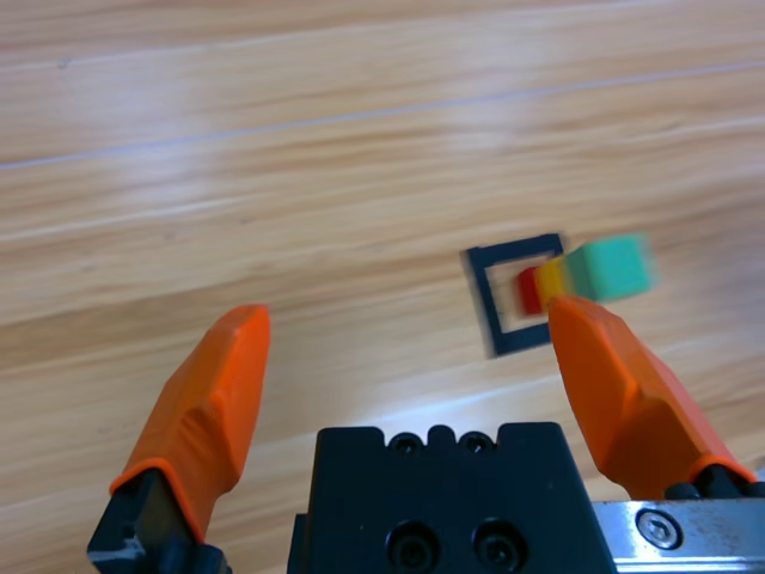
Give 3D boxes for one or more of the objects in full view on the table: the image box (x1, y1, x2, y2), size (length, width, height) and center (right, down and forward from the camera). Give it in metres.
1. red block: [515, 267, 543, 316], [0.039, 0.011, 0.028], [0.130, 0.006, 0.421] m

